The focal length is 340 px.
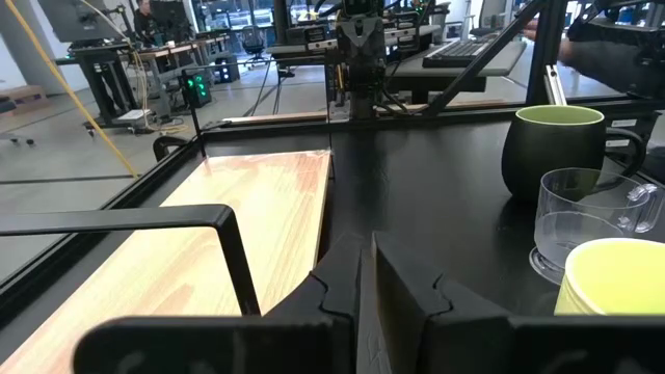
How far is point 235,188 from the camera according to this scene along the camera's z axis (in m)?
0.431

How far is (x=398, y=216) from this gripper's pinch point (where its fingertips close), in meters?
0.314

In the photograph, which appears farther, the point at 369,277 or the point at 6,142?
the point at 6,142

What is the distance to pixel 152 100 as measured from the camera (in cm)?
406.5

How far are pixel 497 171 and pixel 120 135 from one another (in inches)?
172.59

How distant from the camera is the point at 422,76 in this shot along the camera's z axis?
3.041 feet

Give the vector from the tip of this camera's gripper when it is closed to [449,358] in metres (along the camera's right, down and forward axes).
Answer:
(0.007, 0.007, -0.059)

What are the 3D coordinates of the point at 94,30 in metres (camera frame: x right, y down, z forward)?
(-2.582, -1.711, 3.561)

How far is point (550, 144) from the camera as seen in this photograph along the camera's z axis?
14.05 inches

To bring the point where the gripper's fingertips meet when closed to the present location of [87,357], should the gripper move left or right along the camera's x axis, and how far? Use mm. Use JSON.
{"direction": "left", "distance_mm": 37}

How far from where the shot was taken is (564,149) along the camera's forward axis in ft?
1.160

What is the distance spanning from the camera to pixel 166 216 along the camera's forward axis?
98 millimetres

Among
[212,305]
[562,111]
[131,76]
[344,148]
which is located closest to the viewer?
[212,305]

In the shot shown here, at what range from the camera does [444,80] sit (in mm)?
905

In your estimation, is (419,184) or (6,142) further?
(6,142)

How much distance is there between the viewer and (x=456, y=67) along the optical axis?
2.954 feet

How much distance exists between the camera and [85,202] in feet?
8.294

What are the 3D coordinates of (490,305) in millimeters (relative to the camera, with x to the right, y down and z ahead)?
(29, 21, 62)

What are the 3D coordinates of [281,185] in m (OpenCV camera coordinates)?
(-0.069, -0.006, 0.428)

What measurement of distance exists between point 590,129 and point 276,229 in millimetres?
341

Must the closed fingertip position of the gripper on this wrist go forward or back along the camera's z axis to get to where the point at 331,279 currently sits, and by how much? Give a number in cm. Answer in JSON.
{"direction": "back", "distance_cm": 3.8}

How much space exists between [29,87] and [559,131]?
21.088 feet

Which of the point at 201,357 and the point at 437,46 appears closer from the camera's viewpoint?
the point at 201,357

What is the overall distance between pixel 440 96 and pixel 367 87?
16.0cm

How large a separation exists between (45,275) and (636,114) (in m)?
1.015

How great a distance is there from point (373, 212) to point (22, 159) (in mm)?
4445

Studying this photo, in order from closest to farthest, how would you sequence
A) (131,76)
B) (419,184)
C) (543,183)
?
(543,183), (419,184), (131,76)
